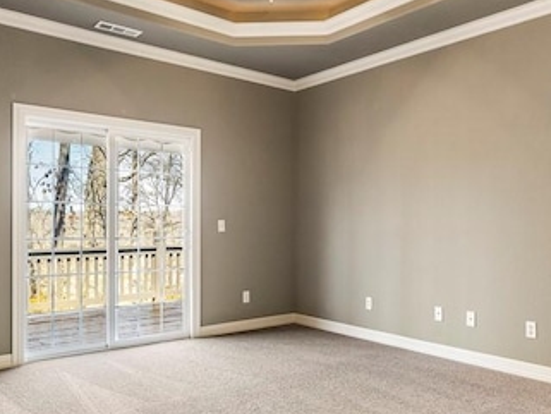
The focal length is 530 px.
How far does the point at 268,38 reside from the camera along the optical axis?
5032mm

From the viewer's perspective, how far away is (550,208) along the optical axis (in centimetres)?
383

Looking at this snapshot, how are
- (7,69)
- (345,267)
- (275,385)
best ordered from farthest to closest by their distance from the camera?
(345,267) → (7,69) → (275,385)

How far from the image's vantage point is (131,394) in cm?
376

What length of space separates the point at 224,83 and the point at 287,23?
1.09m

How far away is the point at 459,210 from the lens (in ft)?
14.7

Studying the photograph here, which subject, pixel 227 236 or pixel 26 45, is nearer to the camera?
pixel 26 45

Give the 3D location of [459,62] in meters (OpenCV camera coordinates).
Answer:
(1.60, -1.25, 4.51)

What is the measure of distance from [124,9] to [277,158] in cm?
238

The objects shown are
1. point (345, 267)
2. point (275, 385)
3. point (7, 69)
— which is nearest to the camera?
point (275, 385)

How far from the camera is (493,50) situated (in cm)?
424

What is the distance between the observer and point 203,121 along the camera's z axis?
5618 mm

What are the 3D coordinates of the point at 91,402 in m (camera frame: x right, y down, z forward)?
(-1.20, 1.29, 3.59)

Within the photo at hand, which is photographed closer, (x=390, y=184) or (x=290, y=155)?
(x=390, y=184)

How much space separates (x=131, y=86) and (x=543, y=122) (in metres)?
3.65

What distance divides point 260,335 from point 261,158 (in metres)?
1.95

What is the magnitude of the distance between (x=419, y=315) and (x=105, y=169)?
10.6 ft

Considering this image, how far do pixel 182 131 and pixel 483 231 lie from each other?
3.06 metres

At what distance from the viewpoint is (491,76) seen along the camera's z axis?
425 cm

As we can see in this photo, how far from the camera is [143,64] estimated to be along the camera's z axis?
5.24 meters

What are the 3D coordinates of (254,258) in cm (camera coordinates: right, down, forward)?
(-21, 58, 595)

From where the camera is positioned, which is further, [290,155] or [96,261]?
[290,155]

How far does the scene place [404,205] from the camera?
4.98 m
